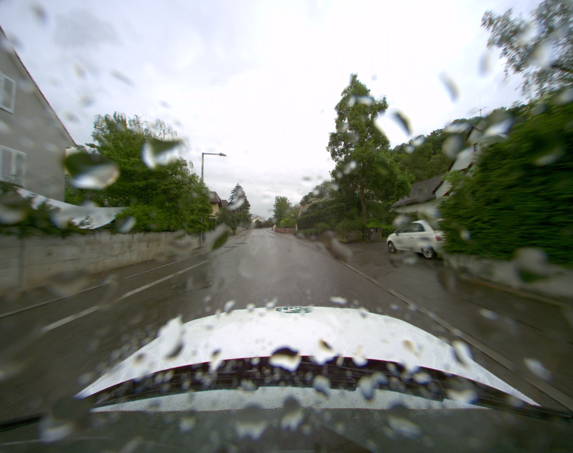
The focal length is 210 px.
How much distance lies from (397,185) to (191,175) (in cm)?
1679

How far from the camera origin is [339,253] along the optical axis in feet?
34.9

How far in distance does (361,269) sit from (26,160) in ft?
46.8

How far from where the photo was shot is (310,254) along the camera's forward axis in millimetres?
11191

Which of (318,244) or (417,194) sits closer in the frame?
(318,244)

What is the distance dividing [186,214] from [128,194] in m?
3.87

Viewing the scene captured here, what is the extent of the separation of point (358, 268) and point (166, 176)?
1064cm

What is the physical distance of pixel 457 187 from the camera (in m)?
6.17

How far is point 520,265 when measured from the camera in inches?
174

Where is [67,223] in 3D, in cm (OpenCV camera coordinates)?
(-661, -5, 637)

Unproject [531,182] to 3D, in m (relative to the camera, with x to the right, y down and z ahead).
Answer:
(4.45, -0.78, 3.96)

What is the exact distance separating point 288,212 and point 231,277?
58501 millimetres

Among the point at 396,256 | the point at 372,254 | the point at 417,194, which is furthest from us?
the point at 417,194

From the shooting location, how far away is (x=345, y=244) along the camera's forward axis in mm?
15509

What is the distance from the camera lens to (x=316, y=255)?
10.5 meters

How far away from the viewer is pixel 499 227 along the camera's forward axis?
4703 millimetres

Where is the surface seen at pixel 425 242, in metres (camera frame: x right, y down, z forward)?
(5.34, 0.69, 8.48)

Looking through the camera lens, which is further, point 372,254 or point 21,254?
point 372,254

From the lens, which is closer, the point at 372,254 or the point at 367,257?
the point at 367,257

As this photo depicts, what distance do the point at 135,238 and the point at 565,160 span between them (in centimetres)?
1315

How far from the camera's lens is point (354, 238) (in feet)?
57.7

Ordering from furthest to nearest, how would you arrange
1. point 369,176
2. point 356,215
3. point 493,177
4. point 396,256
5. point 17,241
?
point 356,215 → point 369,176 → point 396,256 → point 17,241 → point 493,177

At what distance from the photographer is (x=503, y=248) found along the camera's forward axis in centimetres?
480
